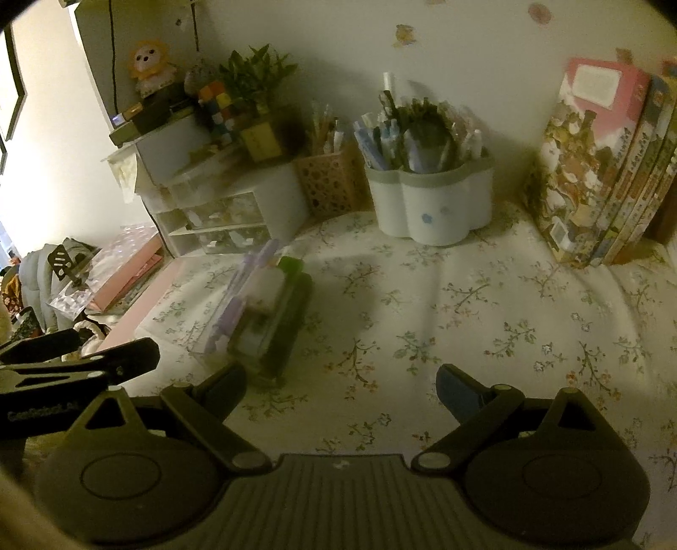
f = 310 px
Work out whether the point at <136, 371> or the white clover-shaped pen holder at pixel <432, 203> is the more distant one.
white clover-shaped pen holder at pixel <432, 203>
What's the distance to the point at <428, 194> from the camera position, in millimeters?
288
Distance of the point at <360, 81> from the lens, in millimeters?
349
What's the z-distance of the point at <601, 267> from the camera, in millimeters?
240
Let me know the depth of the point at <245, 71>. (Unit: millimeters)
333
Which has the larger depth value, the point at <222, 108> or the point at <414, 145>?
point at <222, 108>
